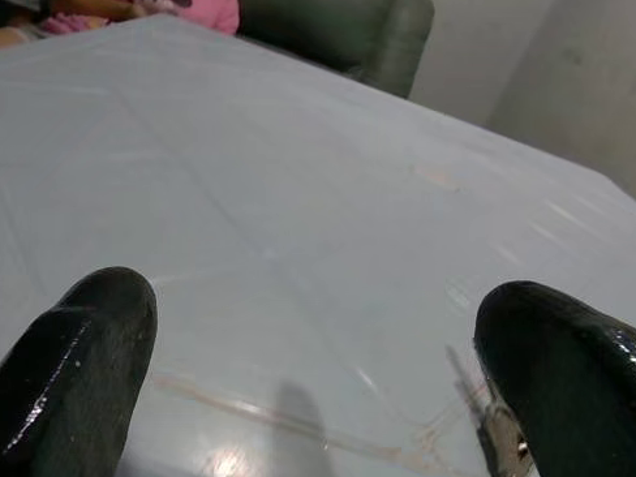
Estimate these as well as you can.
Is the single loose key at 505,459 or the surface at 110,322 the nearer one?
Answer:
The surface at 110,322.
The surface at 282,343 from the single loose key at 505,459, distance? No need to be exact.
Answer:
About 95 mm.
Checking: how far is the surface at 310,422 from my camera right now? No need to be exact.
Answer:
About 185 mm.
Along the viewing direction, how far away is the surface at 392,119? No need to be exact.
Answer:
About 711 mm.
Estimate how far the surface at 46,296 lies from the surface at 392,119 in the physical scene. No need to be exact.
Answer:
About 588 mm.
Which of the surface at 46,296 and the surface at 21,368 is the camera farther from?
Answer:
The surface at 46,296.
How far do you reckon the surface at 21,368 is from the surface at 110,322? No need to be exact.
Answer:
About 15 mm.
Give me the range from the camera to the surface at 497,207. No need to be exact.
Answer:
About 512 mm.
